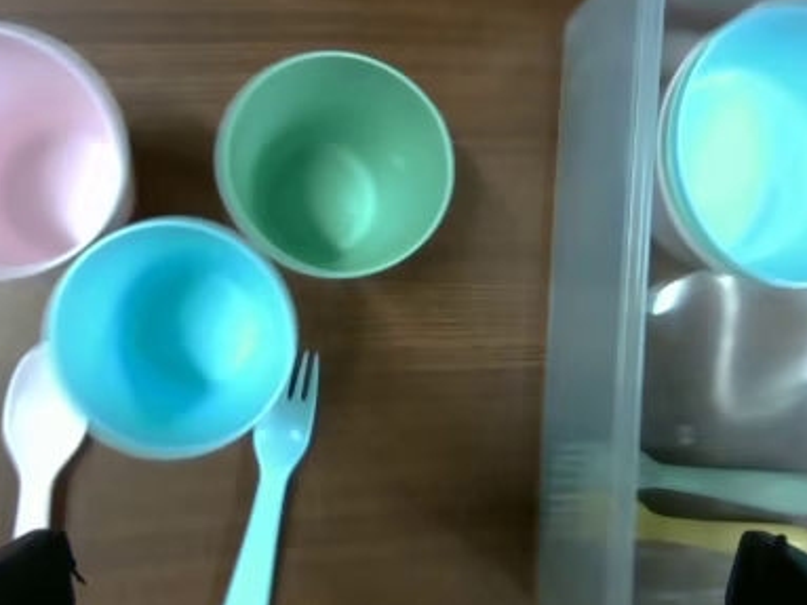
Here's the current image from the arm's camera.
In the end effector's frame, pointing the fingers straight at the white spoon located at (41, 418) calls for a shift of 6.0 in left and 3.5 in down.
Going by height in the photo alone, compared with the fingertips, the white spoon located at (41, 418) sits higher.
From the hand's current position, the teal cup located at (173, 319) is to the left.
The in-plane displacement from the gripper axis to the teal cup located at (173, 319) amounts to 4.0 in left and 2.3 in down.
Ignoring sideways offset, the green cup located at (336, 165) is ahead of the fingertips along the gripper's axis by 9.5 in.
